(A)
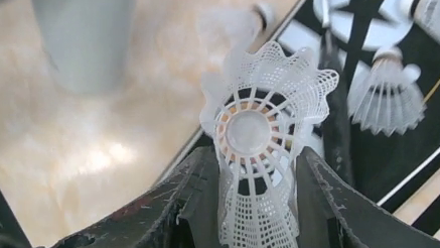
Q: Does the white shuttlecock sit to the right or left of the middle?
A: right
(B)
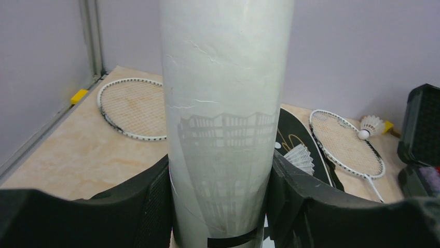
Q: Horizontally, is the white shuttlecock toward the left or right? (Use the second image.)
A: right
